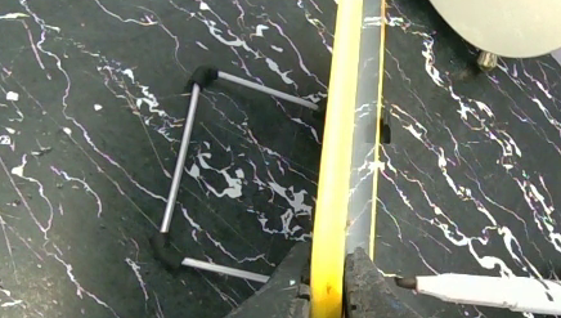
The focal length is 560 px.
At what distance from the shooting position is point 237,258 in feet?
1.233

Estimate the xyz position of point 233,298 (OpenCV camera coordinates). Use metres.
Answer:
(-0.029, 0.090, 0.361)

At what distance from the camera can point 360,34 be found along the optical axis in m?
0.141

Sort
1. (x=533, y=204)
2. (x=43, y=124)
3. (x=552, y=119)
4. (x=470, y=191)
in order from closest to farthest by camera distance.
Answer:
1. (x=43, y=124)
2. (x=470, y=191)
3. (x=533, y=204)
4. (x=552, y=119)

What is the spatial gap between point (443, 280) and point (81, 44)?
0.317m

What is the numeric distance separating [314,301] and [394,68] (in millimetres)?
465

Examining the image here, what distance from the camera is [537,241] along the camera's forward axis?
54.3cm

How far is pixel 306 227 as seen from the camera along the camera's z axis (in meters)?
0.414

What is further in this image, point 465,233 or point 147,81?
point 465,233

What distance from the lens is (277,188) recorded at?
1.367ft

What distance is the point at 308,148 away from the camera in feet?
1.474

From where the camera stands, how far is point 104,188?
35.3cm

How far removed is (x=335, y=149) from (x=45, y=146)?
0.269 meters

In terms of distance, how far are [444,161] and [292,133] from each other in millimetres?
168

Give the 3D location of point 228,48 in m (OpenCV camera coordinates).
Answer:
(-0.039, -0.087, 0.451)

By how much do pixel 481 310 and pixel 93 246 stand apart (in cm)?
32.3

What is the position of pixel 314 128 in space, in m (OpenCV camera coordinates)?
(0.030, -0.025, 0.462)

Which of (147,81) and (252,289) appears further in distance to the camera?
(147,81)

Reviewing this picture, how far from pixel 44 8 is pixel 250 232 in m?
0.201

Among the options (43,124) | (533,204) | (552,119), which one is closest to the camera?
(43,124)

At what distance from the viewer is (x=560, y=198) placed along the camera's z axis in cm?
59.8

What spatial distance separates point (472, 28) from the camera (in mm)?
583

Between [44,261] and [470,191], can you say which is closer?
[44,261]
